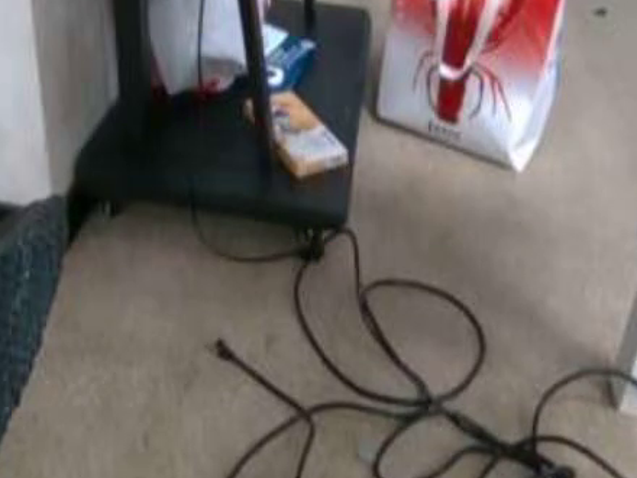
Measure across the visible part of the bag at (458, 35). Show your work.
Physical span ~ 29.7 cm
Edges: (390, 26), (558, 49)
Span in pixels = sqrt((558 - 390)**2 + (49 - 26)**2) = 170 px
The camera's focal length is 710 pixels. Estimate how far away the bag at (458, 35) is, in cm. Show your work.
Distance from the camera = focal length * physical span / span in pixels = 710 * 29.7 / 170 = 124.0 cm
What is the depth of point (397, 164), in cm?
128.0
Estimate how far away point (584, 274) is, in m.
1.09
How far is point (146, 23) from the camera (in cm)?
104.0
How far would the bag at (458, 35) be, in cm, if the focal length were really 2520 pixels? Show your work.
Distance from the camera = focal length * physical span / span in pixels = 2520 * 29.7 / 170 = 440.3 cm
